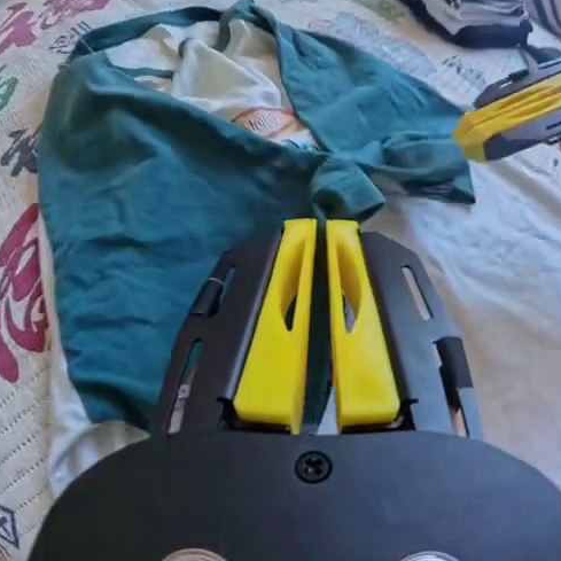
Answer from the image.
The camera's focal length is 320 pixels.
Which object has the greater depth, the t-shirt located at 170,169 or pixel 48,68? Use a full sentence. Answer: Between the t-shirt located at 170,169 and pixel 48,68, the object deeper in the scene is pixel 48,68.
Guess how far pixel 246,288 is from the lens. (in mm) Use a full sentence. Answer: In camera coordinates, pixel 246,288 has a depth of 93 millimeters.
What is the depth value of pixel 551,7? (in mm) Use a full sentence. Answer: The range from the camera to pixel 551,7 is 573 millimeters.
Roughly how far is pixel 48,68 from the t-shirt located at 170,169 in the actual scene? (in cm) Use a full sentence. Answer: Measured in 3D, the distance from pixel 48,68 to the t-shirt located at 170,169 is 23.4 centimeters.
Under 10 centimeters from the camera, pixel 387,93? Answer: no
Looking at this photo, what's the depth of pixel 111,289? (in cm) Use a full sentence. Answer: Looking through the camera, pixel 111,289 is about 17.0 centimeters away.
